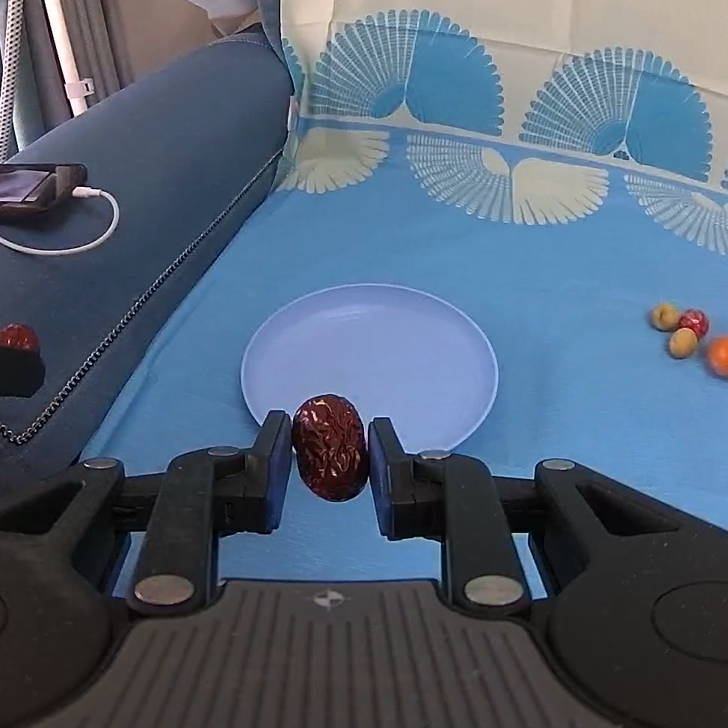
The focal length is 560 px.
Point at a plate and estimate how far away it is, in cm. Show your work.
Pixel: (403, 354)
Endpoints: (251, 339), (496, 386)
Size in pixels = √((496 - 251)² + (386 - 339)²) = 249 px
Physical size ≈ 20.0 cm
Distance from the camera = focal length · physical size / size in pixels = 560 · 20.0 / 249 = 45.0 cm
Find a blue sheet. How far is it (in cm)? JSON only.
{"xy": [603, 415], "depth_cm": 40.0}
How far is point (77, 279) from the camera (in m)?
0.398
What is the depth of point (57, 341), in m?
0.378
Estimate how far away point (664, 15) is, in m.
0.559
